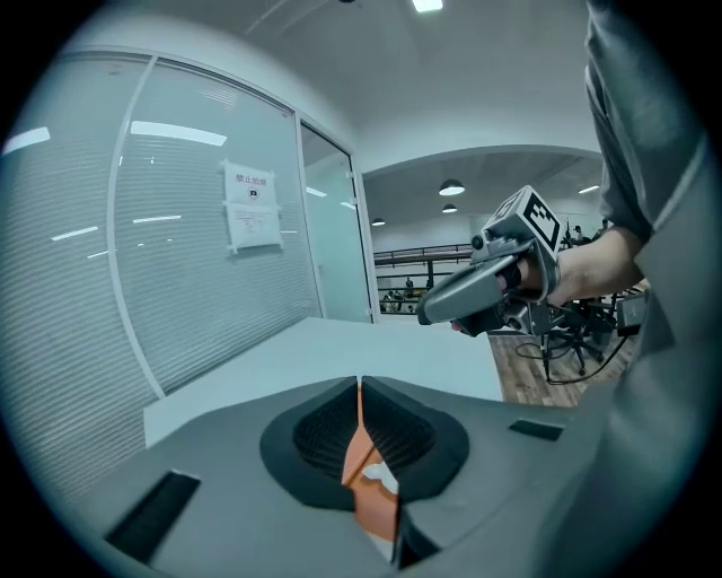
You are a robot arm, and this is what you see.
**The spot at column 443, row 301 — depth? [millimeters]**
143 millimeters

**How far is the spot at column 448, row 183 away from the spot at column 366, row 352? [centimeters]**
354.7 centimeters

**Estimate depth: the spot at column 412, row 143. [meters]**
1.580 meters

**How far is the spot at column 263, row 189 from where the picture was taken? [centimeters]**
82.5 centimeters

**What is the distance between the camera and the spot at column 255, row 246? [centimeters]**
82.4 centimeters

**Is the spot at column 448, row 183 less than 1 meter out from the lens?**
no

